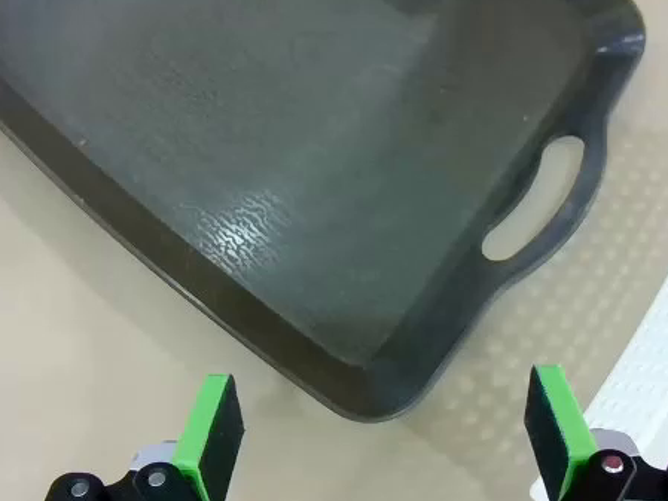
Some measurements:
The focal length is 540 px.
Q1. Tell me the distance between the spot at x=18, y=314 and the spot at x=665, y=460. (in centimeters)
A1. Approx. 37.4 cm

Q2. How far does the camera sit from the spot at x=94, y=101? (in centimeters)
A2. Approx. 25.7 cm

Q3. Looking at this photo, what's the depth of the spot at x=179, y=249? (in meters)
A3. Approx. 0.246 m

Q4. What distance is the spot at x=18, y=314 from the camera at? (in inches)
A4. Approx. 9.7 in

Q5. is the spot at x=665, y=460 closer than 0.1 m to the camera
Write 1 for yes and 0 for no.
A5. 0

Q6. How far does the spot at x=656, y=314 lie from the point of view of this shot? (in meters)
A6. Approx. 0.261 m

